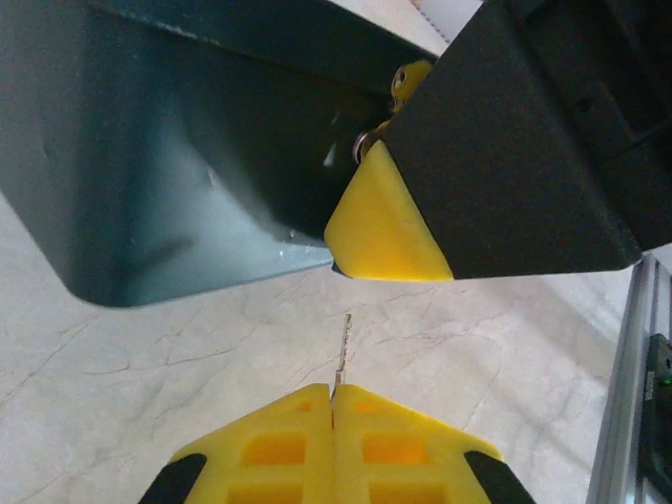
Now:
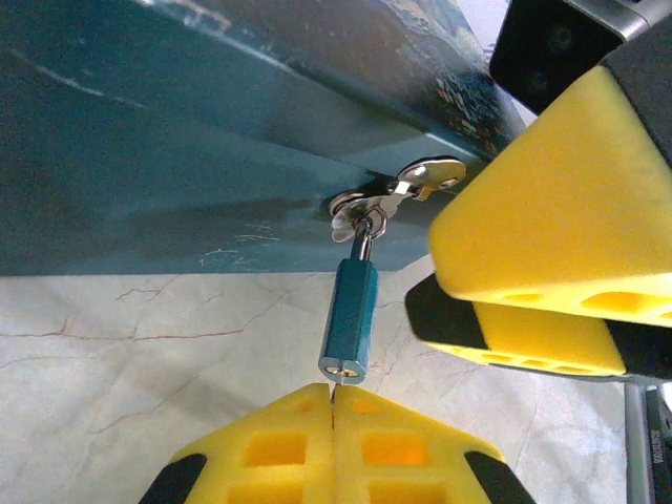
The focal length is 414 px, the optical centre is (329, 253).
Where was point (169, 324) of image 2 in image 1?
[187, 353]
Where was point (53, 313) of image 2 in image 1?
[121, 358]
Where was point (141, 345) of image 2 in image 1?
[172, 369]
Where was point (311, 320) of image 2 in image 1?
[285, 333]
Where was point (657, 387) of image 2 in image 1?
[661, 332]
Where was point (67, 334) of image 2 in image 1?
[130, 369]
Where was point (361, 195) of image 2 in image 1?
moved
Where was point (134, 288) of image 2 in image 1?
[163, 335]
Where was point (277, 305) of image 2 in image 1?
[259, 327]
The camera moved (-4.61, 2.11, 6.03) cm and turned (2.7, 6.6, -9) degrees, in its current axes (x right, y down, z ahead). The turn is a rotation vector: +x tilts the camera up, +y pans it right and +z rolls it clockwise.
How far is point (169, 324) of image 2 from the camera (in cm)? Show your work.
In image 1: (187, 353)
Lens distortion: small
Corrected for the turn = (187, 353) rotated by (-2.7, -6.6, 9) degrees = (113, 351)
Shift in x = 113 - 169 = -56 px
Pixels from centre = 113 - 329 = -216 px
Depth = (focal length * move right - pixels from centre * move ahead) / shift = (414 * (-4.61) - (-216) * 6.03) / (-56) = (-1908.54 - (-1302.48)) / (-56) = -606.06 / (-56) = 10.8 cm
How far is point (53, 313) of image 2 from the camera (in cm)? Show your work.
In image 1: (121, 358)
Lens distortion: small
Corrected for the turn = (121, 358) rotated by (-2.7, -6.6, 9) degrees = (37, 346)
Shift in y = 346 - 313 = 33 px
Pixels from centre = 346 - 253 = 93 px
Depth = (focal length * move down - pixels from centre * move ahead) / shift = (414 * 2.11 - 93 * 6.03) / 33 = (873.54 - 560.79) / 33 = 312.75 / 33 = 9.5 cm
